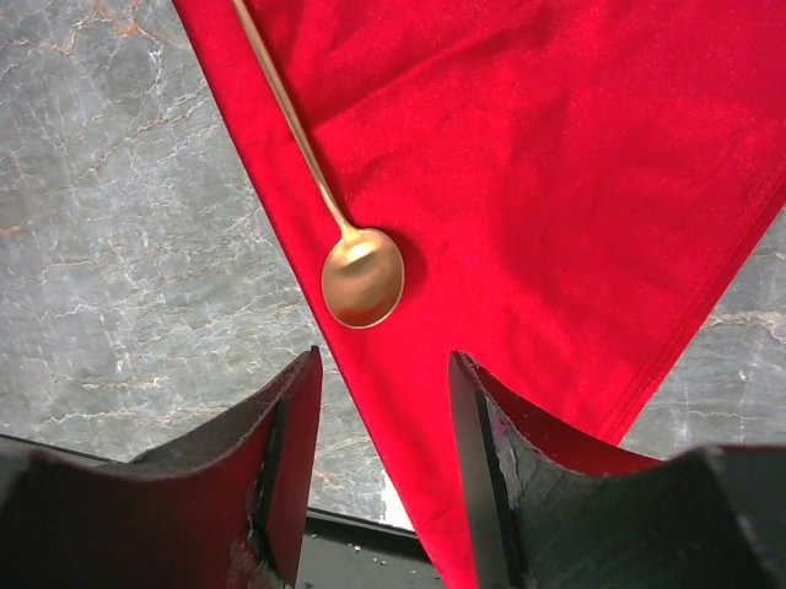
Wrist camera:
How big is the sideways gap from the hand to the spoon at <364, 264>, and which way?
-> left 1.1 centimetres
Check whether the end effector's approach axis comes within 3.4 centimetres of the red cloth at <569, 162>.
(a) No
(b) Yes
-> a
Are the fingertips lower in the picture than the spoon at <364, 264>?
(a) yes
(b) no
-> a
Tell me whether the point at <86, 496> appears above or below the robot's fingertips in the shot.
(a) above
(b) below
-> b
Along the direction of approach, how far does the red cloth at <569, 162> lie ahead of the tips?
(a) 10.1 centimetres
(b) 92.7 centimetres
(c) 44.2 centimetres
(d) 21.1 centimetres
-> a
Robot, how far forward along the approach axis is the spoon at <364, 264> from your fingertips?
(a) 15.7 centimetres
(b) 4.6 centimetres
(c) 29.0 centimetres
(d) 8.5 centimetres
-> d
